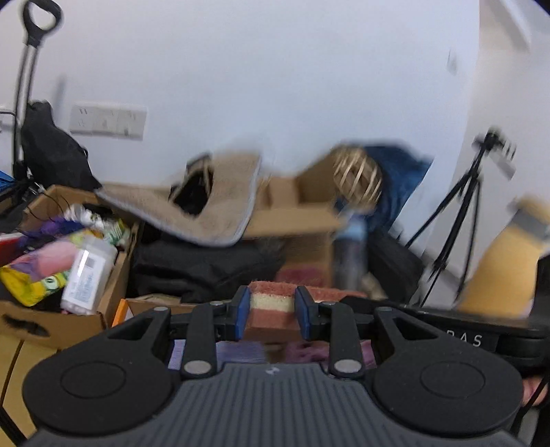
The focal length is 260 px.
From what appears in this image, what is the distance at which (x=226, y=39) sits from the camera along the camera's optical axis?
22.95 inches

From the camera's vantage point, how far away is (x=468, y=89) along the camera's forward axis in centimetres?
88.6

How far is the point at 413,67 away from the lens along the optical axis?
76.8 centimetres

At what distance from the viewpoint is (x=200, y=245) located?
1.096ft

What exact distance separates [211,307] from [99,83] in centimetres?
78.1

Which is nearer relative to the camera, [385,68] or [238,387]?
[238,387]

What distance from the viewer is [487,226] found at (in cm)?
134.1

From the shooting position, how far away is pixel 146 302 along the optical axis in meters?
0.234

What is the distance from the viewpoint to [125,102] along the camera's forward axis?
0.579 metres

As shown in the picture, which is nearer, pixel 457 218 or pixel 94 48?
pixel 94 48

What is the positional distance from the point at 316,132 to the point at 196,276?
2.150 ft

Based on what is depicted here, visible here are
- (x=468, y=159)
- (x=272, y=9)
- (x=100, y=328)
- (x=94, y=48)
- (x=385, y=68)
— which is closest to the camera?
(x=100, y=328)

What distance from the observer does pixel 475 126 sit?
0.934 meters

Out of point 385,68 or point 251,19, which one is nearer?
point 251,19

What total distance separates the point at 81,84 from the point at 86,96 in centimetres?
4.9

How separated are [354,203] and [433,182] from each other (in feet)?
2.036

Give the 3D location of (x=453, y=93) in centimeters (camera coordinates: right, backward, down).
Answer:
(85.2, -86.9, -65.0)

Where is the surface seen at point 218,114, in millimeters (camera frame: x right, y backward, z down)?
(-159, -680, -333)

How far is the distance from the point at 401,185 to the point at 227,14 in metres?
0.740

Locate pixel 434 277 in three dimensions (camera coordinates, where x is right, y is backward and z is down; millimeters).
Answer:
(739, -1003, 218)

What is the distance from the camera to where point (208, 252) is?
1.066 ft

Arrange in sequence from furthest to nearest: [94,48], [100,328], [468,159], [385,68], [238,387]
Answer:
[468,159], [385,68], [94,48], [100,328], [238,387]

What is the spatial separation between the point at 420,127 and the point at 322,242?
804 mm
